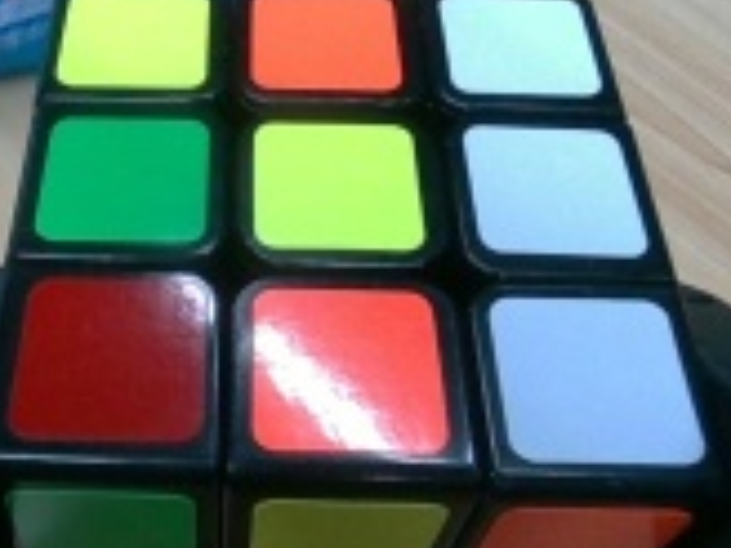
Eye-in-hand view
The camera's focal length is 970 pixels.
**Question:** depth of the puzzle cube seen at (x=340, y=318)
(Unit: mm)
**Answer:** 69 millimeters or so.

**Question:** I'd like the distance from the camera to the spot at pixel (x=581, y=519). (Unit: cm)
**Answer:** About 6.9 centimeters from the camera.

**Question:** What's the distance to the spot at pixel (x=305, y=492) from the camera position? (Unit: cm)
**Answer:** Depth: 6.4 centimeters.

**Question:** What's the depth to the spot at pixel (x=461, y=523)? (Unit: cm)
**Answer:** 6.9 centimeters or so.

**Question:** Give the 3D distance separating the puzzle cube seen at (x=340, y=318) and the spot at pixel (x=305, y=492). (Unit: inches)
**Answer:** Straight line: 0.5 inches.

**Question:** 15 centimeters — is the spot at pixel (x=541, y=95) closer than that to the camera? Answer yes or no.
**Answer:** yes

